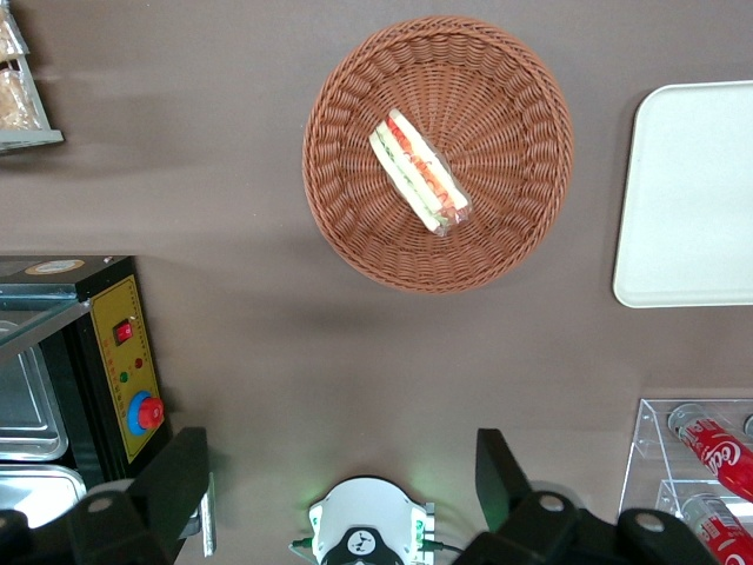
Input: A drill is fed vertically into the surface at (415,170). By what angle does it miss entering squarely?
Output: ~43°.
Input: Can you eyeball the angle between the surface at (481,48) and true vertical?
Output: ~25°.
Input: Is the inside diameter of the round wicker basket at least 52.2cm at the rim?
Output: No.
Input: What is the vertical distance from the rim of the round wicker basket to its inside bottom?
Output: ~4.5cm.
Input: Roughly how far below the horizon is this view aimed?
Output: ~70°.
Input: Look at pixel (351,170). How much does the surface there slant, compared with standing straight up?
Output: ~87°.
